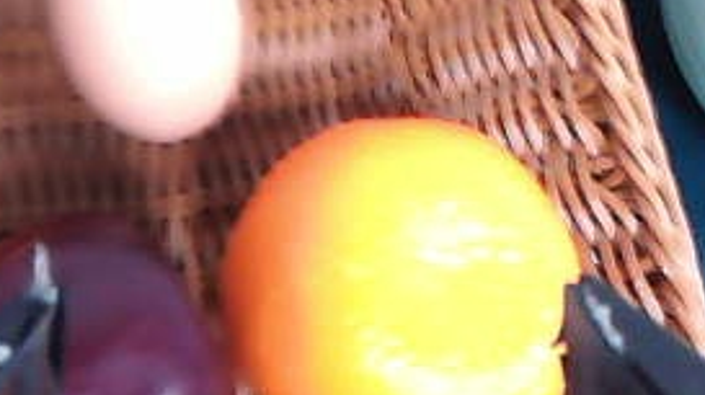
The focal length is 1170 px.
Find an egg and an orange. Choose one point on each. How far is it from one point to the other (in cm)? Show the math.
Egg: pixel (145, 9), depth ≈ 25.7 cm
Orange: pixel (404, 262), depth ≈ 23.5 cm
Offset in the image plane ≈ 7.5 cm
Depth offset = 25.7 − 23.5 = 2.2 cm
Total distance = √(offset in the image plane² + depth offset²) = √(7.5² + 2.2²) = 7.8 cm
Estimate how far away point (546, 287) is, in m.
0.244
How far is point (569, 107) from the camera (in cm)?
28.3
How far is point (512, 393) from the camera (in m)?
0.236
